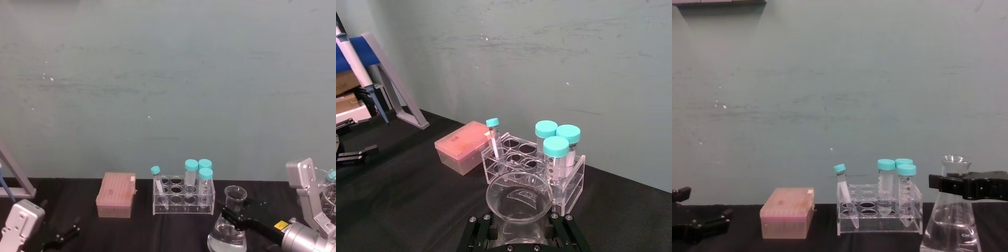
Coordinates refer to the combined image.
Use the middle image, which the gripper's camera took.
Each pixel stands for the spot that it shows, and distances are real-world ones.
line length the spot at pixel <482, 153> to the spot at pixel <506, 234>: 23.3cm
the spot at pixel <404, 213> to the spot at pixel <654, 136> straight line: 63.2cm
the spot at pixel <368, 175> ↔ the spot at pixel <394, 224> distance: 17.8cm
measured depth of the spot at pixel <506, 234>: 13.1cm
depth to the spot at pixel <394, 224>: 34.3cm
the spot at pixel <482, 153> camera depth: 35.9cm
